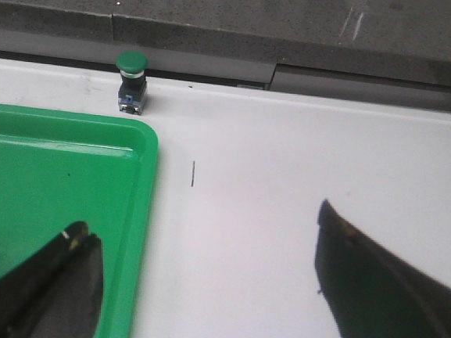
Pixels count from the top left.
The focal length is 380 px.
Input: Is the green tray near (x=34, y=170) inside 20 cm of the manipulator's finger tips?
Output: No.
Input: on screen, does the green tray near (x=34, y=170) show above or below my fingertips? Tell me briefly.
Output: The green tray near (x=34, y=170) appears above the fingertips in the 2D image.
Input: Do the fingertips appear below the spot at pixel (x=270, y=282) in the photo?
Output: No.
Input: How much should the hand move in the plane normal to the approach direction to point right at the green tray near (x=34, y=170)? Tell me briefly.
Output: You'd move 18.8 cm to the left and 11.1 cm down.
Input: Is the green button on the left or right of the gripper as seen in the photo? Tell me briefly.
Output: Left, judging by the image.
